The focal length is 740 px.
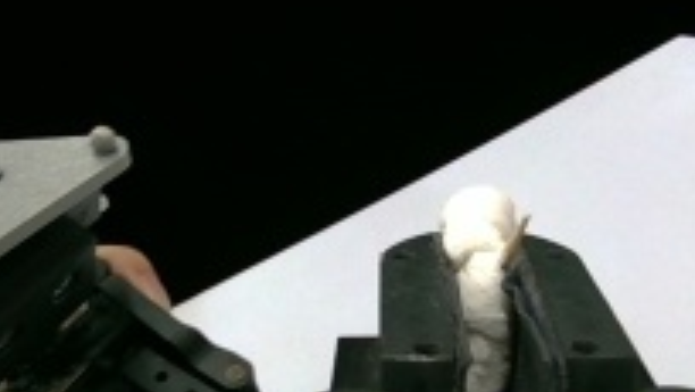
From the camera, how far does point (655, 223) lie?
15.14 inches

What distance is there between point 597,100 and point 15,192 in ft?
1.563

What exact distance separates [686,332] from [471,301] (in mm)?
249

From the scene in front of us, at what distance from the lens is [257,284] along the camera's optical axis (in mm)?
517

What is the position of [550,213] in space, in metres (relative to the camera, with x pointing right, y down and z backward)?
(0.124, 0.011, -0.439)

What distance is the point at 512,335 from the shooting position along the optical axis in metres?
0.095

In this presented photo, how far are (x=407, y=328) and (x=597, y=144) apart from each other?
1.451 feet

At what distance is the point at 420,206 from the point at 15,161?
37.6 cm

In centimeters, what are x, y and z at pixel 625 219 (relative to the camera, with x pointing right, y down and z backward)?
(15.6, 1.3, -40.1)

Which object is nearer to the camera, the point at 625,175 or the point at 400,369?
the point at 400,369

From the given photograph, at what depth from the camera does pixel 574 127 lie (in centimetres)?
52.8

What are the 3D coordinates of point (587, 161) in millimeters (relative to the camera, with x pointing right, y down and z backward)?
(158, -22, -475)

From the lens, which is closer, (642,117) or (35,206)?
(35,206)

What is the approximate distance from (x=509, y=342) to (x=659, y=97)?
0.473 m

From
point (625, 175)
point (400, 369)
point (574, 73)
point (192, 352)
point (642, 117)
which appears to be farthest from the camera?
point (574, 73)

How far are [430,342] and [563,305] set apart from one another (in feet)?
0.055

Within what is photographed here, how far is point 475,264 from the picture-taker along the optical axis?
104mm

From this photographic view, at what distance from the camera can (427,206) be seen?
1.689 ft

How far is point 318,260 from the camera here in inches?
20.10

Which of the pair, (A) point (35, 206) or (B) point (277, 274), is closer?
(A) point (35, 206)

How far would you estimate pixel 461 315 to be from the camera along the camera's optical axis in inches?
3.61

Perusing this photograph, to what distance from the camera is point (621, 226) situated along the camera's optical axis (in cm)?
39.6

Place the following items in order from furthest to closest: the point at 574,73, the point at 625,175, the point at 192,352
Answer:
the point at 574,73 > the point at 625,175 > the point at 192,352
